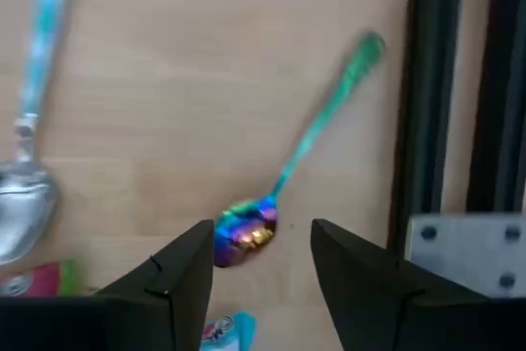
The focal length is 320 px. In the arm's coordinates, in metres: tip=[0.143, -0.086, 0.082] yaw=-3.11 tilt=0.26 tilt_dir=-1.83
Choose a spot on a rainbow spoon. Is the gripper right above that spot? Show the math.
Rainbow spoon: at (253, 226)
Going straight down, the gripper lands at: (237, 190)
Error right in the image ≈ 0.010 m
Error up in the image ≈ -0.022 m
Image right, in the arm's axes = (cos(yaw), sin(yaw)) = (cos(-3.11), sin(-3.11)) = (-1.000, -0.032)
Image up, in the arm's axes = (-sin(yaw), cos(yaw)) = (0.032, -1.000)
Move = error right × image right + error up × image up = 0.010 × (-1.000, -0.032) + (-0.022) × (0.032, -1.000) = (-0.011, 0.022) m
Goal = tip + move = (0.143, -0.086) + (-0.011, 0.022) = (0.132, -0.064) m
Length of the move = √((-0.011)² + 0.022²) = 0.025 m
Lined up (within 0.02 m)? 0.025 ≥ 0.02, so no
